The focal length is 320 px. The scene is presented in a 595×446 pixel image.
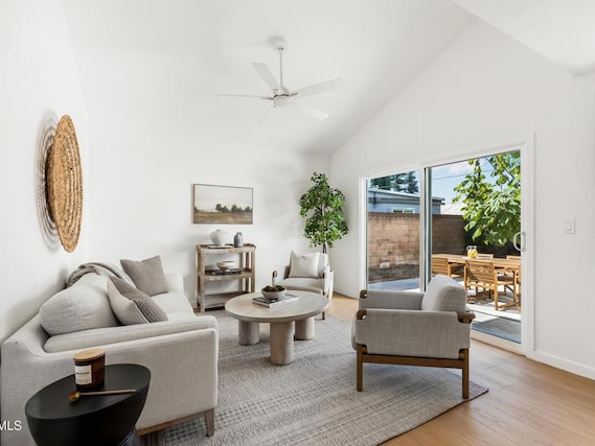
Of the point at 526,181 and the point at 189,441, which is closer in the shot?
the point at 189,441

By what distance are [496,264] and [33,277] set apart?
12.7 feet

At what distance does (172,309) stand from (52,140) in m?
1.62

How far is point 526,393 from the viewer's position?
2.23 meters

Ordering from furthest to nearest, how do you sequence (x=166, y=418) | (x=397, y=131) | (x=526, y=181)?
(x=397, y=131) > (x=526, y=181) > (x=166, y=418)

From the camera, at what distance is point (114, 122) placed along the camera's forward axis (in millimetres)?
4156

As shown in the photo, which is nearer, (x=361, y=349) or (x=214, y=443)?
(x=214, y=443)

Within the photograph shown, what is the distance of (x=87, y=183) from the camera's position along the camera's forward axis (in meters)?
4.05

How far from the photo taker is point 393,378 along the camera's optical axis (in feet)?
8.09

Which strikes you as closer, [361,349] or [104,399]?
[104,399]

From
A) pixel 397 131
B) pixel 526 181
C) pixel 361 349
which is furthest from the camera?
pixel 397 131

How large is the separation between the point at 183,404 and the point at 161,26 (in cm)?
308

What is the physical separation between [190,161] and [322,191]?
6.65ft

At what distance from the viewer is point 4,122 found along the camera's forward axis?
64.9 inches

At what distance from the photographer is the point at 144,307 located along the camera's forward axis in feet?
6.50

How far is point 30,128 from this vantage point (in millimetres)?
2018

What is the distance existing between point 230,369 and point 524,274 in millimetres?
2739

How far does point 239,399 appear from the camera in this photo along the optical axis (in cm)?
223

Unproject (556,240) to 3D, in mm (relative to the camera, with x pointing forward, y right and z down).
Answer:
(2632, 2204, 150)

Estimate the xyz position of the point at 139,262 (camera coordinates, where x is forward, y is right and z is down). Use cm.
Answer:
(357, -170, 43)

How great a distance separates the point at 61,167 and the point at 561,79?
13.4 feet

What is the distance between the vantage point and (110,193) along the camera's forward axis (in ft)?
13.9

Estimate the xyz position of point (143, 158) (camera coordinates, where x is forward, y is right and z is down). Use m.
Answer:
(4.41, -2.05, -0.87)
